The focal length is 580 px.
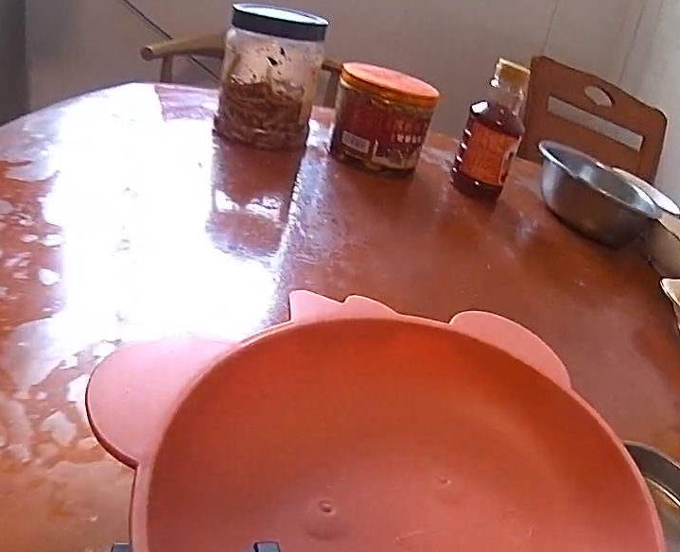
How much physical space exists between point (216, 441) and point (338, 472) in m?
0.04

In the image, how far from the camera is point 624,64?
147.4 cm

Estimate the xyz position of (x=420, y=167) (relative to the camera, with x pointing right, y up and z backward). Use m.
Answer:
(0.094, 0.125, -0.653)

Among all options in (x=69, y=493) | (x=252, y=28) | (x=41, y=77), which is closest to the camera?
(x=69, y=493)

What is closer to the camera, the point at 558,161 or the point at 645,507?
the point at 645,507

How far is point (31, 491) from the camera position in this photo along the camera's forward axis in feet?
0.65

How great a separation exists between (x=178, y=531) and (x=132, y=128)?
0.52m

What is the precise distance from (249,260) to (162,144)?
0.21m

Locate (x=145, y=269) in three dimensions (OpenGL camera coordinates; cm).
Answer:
(-12.1, 0.6, -35.0)

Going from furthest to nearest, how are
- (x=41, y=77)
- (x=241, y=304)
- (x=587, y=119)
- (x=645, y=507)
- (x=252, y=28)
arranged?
1. (x=587, y=119)
2. (x=41, y=77)
3. (x=252, y=28)
4. (x=241, y=304)
5. (x=645, y=507)

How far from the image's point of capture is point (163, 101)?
0.65 m

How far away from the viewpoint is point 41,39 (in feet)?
3.87

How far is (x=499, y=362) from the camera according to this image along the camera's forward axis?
18.5 cm

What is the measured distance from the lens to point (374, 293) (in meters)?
0.40

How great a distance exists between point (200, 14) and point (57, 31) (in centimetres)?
33.6

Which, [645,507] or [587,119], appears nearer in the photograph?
[645,507]

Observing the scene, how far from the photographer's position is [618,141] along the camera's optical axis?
52.79 inches

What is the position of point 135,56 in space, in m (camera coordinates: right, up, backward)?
(-0.450, 0.550, -1.271)

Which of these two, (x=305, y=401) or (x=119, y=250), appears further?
(x=119, y=250)

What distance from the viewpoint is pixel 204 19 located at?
127.2cm

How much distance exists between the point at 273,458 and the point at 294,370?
2.6 centimetres

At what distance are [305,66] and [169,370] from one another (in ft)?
1.53

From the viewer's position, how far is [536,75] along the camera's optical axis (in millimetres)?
1250
